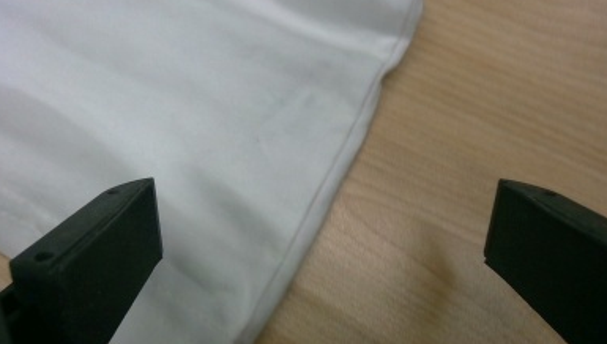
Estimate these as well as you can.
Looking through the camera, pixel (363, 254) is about 0.114 meters away.
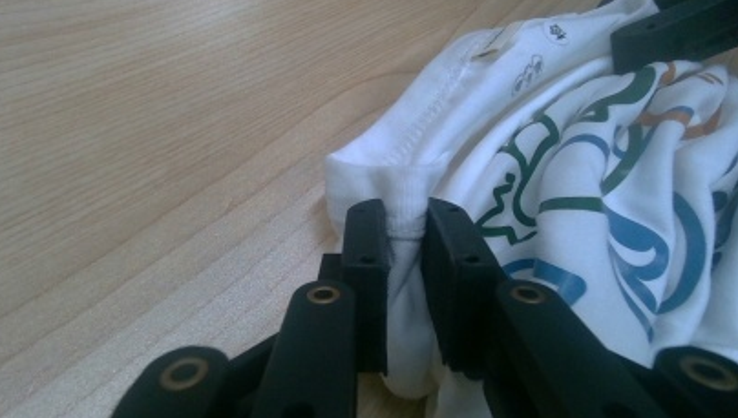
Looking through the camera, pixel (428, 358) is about 0.090 meters away.
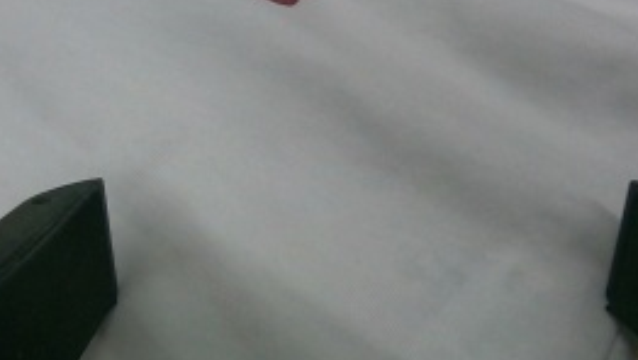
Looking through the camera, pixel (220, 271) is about 0.101 meters away.
